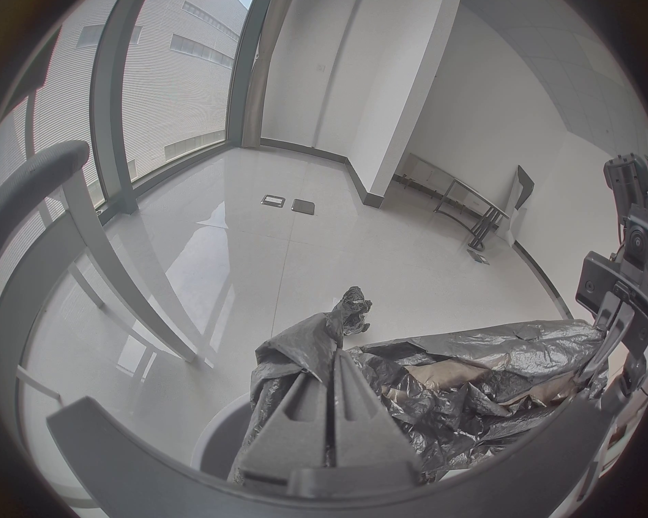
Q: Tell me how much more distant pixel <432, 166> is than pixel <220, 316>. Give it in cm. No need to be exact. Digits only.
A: 142
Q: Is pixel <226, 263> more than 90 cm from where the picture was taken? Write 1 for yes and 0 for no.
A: 0
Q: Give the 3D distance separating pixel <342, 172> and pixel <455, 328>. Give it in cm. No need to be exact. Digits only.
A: 170
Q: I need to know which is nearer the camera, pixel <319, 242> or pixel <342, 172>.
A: pixel <319, 242>
